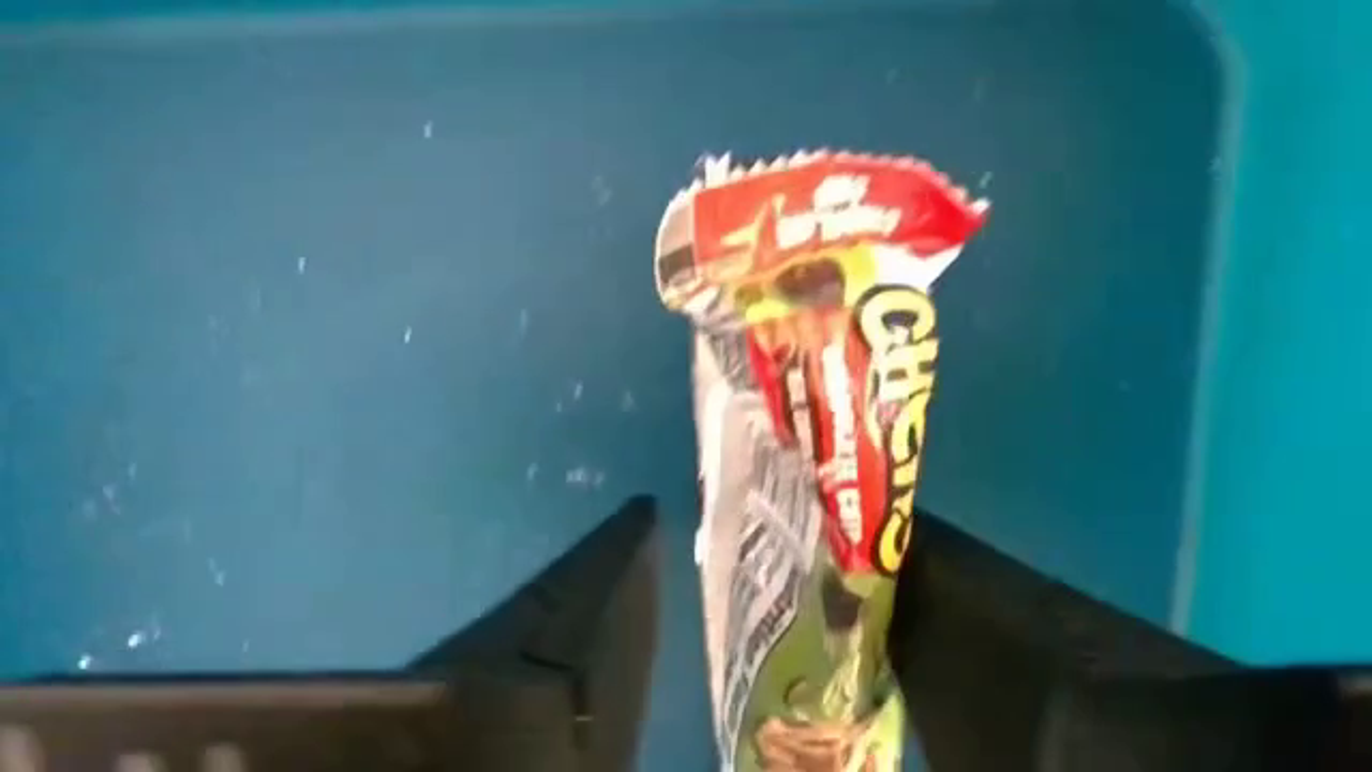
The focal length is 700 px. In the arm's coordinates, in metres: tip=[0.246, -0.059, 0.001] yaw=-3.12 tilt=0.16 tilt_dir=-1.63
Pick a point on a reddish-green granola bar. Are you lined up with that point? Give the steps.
Reddish-green granola bar: pixel (826, 408)
Spot straight below the gripper: (755, 514)
Error right in the picture ≈ 0.005 m
Error up in the picture ≈ 0.023 m
Picture right, in the arm's axes = (cos(yaw), sin(yaw)) = (cos(-3.12), sin(-3.12)) = (-1.000, -0.022)
Picture up, in the arm's axes = (-sin(yaw), cos(yaw)) = (0.022, -1.000)
Move = error right * picture right + error up * picture up = 0.005 * (-1.000, -0.022) + 0.023 * (0.022, -1.000) = (-0.004, -0.023) m
Goal = tip + move = (0.246, -0.059) + (-0.004, -0.023) = (0.242, -0.082) m
Length of the move = sqrt((-0.004)^2 + (-0.023)^2) = 0.023 m
Lined up (within 0.02 m)? 0.023 >= 0.02, so no
